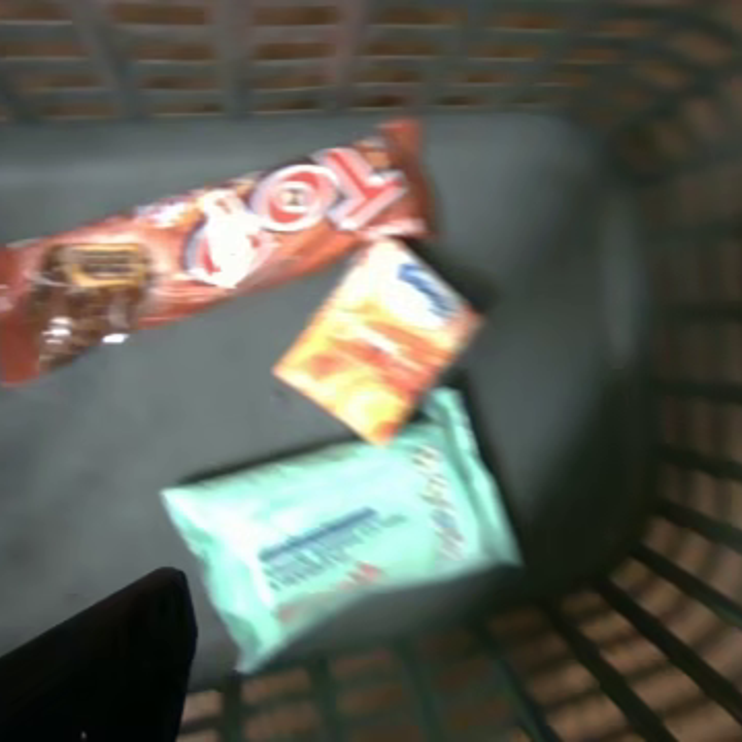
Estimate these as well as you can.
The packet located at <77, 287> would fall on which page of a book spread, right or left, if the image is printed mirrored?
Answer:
right
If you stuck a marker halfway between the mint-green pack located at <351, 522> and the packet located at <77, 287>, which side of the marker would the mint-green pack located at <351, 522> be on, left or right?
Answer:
right
